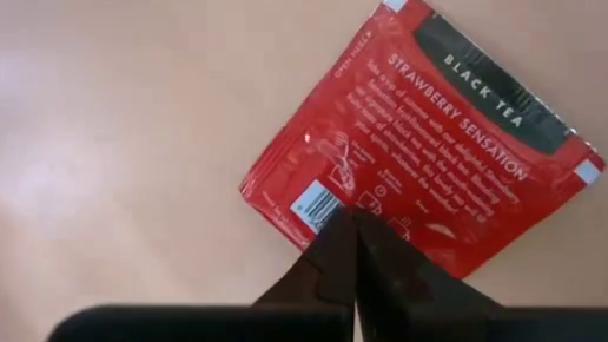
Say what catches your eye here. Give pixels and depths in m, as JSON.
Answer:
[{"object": "red sachet", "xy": [422, 133], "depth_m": 0.090}]

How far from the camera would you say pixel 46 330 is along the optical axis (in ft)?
0.607

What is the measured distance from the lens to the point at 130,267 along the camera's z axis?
0.149 metres

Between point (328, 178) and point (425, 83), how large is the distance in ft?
0.113

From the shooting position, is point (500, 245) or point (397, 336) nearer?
point (397, 336)

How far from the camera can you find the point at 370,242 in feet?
0.272

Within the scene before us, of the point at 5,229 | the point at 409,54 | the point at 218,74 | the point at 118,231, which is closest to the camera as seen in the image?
the point at 409,54

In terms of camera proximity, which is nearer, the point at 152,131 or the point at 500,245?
the point at 500,245

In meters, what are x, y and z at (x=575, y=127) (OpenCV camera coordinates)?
(0.059, -0.009, 0.080)

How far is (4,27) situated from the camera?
0.452 feet

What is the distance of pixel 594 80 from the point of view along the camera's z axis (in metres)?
0.076

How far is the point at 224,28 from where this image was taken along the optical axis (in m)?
0.105

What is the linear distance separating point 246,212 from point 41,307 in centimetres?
13.0

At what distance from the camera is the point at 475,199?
0.090 meters

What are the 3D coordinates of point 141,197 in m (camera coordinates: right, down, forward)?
(-0.056, 0.009, 0.136)

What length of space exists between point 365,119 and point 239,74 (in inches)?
1.51

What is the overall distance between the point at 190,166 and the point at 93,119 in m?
0.041

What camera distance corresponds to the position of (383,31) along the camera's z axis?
88 millimetres
